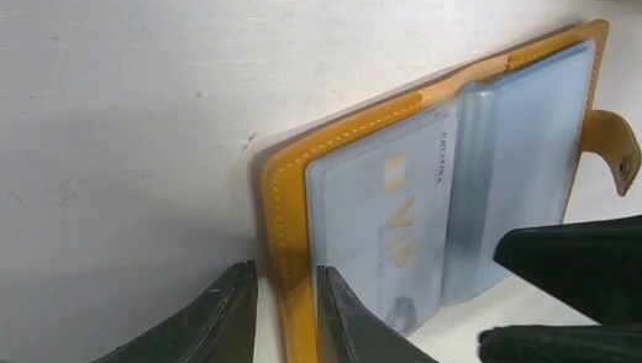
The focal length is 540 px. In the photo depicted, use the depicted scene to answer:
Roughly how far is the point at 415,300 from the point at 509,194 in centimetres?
5.4

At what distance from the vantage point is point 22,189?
103 millimetres

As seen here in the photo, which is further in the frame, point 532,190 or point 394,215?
point 532,190

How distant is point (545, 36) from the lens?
198 millimetres

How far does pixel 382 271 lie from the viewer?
176mm

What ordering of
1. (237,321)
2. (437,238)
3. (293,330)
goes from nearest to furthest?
(237,321) → (293,330) → (437,238)

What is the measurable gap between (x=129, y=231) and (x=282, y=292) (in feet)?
0.167

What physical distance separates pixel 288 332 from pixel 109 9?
0.106 meters

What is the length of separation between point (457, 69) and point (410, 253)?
0.062 metres

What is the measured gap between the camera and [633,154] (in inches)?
8.49

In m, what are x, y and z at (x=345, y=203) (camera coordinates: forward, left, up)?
(0.151, -0.007, -0.006)

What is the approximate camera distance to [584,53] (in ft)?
0.654

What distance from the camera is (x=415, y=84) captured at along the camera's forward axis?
0.165m

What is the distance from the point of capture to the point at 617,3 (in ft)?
0.733

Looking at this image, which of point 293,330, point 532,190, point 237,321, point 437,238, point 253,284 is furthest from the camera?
point 532,190

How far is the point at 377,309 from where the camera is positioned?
7.23 inches

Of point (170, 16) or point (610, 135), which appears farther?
point (610, 135)

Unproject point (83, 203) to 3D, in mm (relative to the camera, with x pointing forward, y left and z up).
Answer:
(112, 51, -5)

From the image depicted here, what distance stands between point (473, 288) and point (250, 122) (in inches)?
5.09

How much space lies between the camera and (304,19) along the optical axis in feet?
0.428

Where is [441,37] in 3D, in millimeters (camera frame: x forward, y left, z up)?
(164, -36, 43)

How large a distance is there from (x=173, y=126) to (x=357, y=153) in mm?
52

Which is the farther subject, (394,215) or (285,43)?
(394,215)
